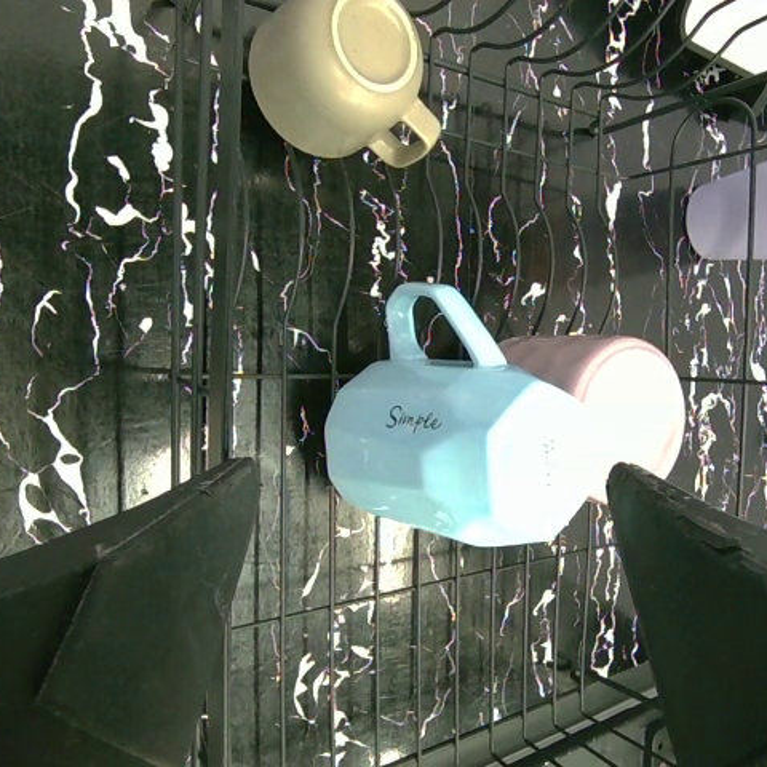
Find the left/right offset of the mug at (x=334, y=64) relative to the tips of the gripper. -> Left: 39mm.
Does the end effector need a leftward or rightward shift to align with the mauve cup at (x=622, y=376)? -> Right.
find the forward offset of the mug at (x=334, y=64) from the fingertips along the gripper's axis -> 169mm.
